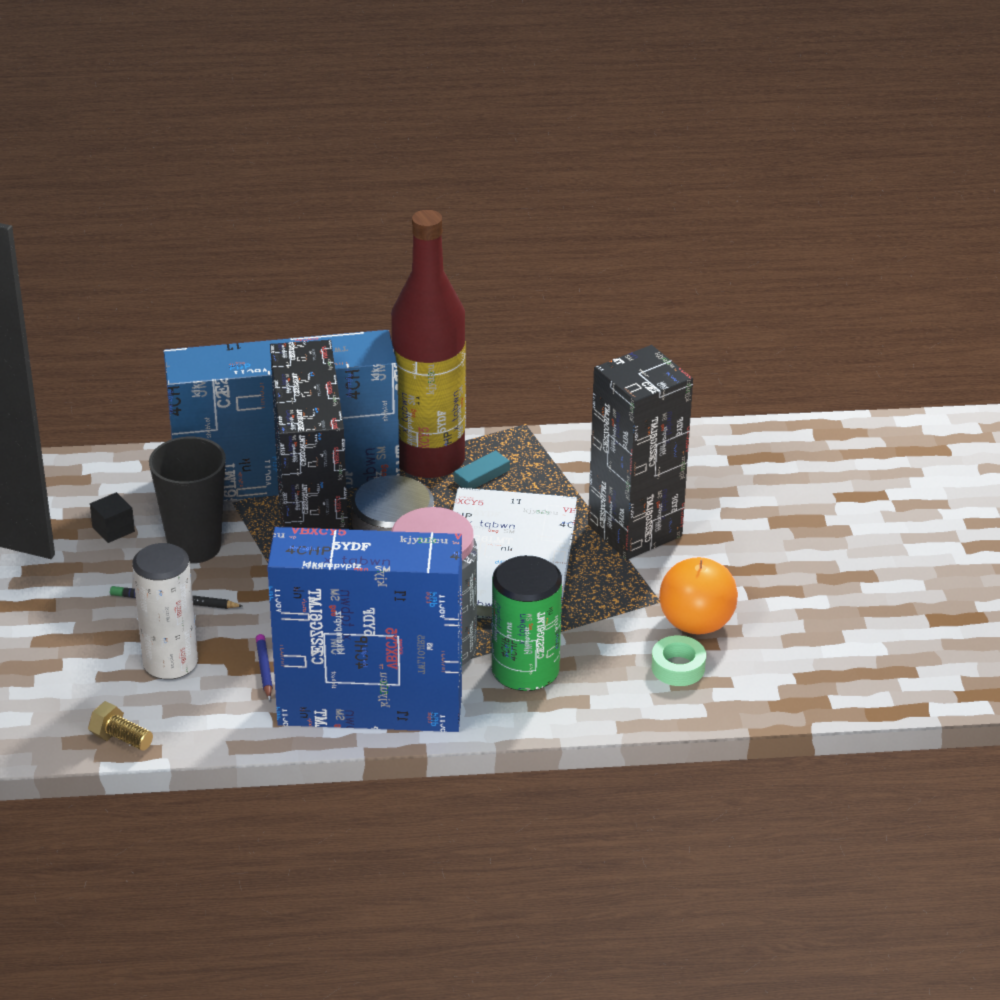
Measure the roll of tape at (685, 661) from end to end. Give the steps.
Real size ≈ 5.1 cm
Opposite edges: (652, 661), (705, 661)
Size in the image = 705 - 652 = 53 px
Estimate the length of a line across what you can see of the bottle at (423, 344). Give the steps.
Real size ≈ 7.3 cm
Opposite edges: (393, 344), (464, 344)
Size in the image = 464 - 393 = 71 px
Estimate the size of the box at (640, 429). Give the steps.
Real size ≈ 21.9 cm
Opposite edges: (636, 555), (644, 347)
Size in the image = √((644 - 636)² + (555 - 347)²) = 208 px
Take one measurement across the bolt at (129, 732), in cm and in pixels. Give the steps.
Real size ≈ 6.2 cm
Opposite edges: (92, 714), (150, 743)
Size in the image = √((150 - 92)² + (743 - 714)²) = 65 px
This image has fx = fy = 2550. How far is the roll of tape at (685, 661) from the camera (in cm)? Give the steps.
Depth = focal length · real size / size in the image = 2550 · 5.1 / 53 = 245.4 cm
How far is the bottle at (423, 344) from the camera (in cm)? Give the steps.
Depth = focal length · real size / size in the image = 2550 · 7.3 / 71 = 262.2 cm
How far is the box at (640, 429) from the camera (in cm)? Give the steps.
Depth = focal length · real size / size in the image = 2550 · 21.9 / 208 = 268.5 cm
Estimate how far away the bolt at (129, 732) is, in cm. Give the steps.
Depth = focal length · real size / size in the image = 2550 · 6.2 / 65 = 243.2 cm
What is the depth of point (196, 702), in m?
2.44
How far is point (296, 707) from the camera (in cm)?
239.6
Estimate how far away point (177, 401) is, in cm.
258.6
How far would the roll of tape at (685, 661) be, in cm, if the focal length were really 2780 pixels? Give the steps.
Depth = focal length · real size / size in the image = 2780 · 5.1 / 53 = 267.5 cm
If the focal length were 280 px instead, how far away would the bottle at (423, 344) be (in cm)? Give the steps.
Depth = focal length · real size / size in the image = 280 · 7.3 / 71 = 28.8 cm
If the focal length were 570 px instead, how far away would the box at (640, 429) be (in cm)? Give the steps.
Depth = focal length · real size / size in the image = 570 · 21.9 / 208 = 60.0 cm
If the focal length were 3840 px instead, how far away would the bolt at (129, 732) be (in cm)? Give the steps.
Depth = focal length · real size / size in the image = 3840 · 6.2 / 65 = 366.3 cm
